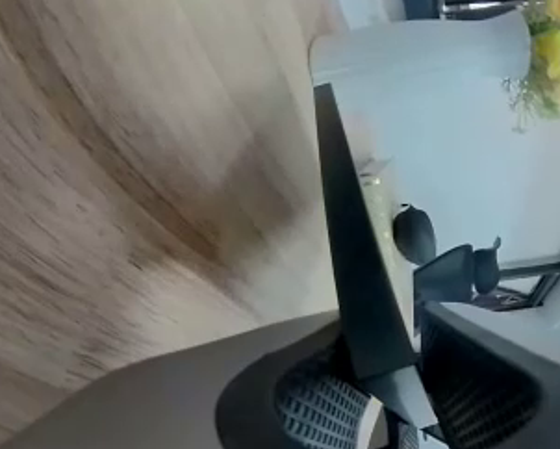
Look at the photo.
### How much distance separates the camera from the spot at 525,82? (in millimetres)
Somewhere near 200mm.

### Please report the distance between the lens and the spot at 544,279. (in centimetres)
The camera is 155.0cm from the spot at 544,279.

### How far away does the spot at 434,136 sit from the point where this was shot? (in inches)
It's roughly 33.6in from the lens.

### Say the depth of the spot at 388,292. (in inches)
Approximately 3.6in.

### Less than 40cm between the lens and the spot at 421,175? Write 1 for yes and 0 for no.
0

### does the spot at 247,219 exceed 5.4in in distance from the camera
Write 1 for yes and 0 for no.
1

